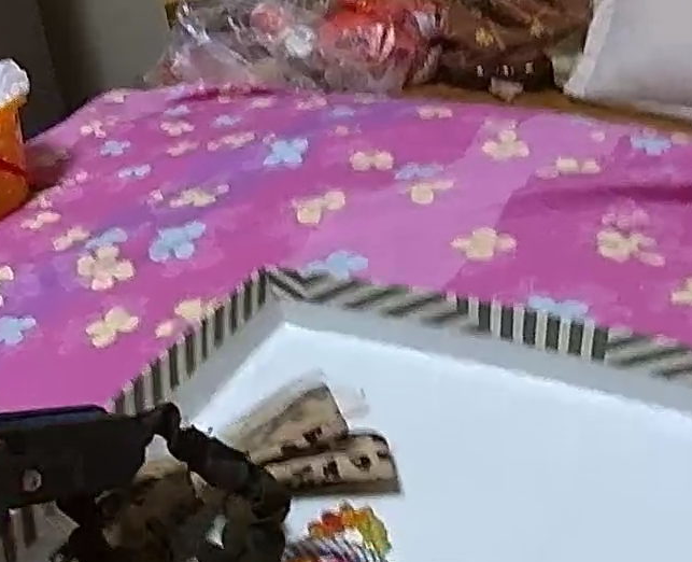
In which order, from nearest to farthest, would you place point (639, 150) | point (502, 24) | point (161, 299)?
1. point (161, 299)
2. point (639, 150)
3. point (502, 24)

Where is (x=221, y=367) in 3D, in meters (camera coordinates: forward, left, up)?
(0.326, 0.063, -0.042)

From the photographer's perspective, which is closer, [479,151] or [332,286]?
[332,286]

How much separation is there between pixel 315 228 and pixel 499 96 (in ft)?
1.727

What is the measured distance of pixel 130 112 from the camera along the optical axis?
859mm

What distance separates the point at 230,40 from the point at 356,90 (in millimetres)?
230

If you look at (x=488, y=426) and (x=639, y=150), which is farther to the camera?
(x=639, y=150)

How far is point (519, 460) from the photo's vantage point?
0.257 m

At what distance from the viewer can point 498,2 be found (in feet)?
2.843

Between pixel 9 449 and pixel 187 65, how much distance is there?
36.04 inches

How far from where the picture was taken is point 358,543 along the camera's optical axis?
223 millimetres

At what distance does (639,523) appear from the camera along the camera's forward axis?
22.0 centimetres

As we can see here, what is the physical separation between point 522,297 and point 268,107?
1.801 ft

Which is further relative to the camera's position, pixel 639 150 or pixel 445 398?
pixel 639 150

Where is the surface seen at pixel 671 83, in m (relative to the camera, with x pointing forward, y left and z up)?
(0.757, -0.408, 0.277)

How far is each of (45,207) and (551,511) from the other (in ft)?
1.956

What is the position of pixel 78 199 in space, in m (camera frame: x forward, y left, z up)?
(0.635, 0.271, 0.093)

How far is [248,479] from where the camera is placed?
17.3 centimetres

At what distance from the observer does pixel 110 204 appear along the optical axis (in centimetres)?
60.6

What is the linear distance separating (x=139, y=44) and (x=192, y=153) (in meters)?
1.105

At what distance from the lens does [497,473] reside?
0.832ft

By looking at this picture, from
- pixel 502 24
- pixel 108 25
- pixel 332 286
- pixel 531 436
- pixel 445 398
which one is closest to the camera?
pixel 531 436

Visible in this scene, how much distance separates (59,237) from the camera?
1.849 ft
